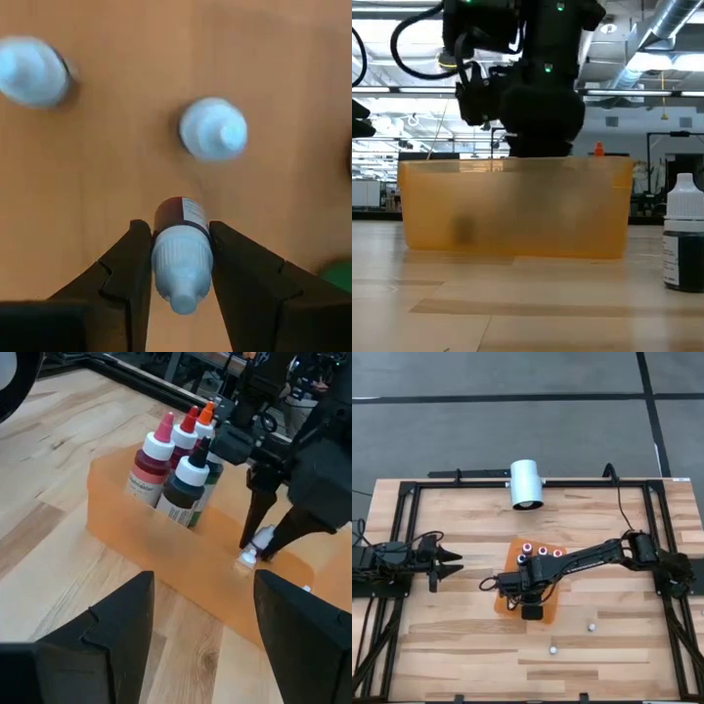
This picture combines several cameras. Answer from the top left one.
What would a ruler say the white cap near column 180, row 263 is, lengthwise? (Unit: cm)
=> 2.5
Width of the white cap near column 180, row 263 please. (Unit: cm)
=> 1.5
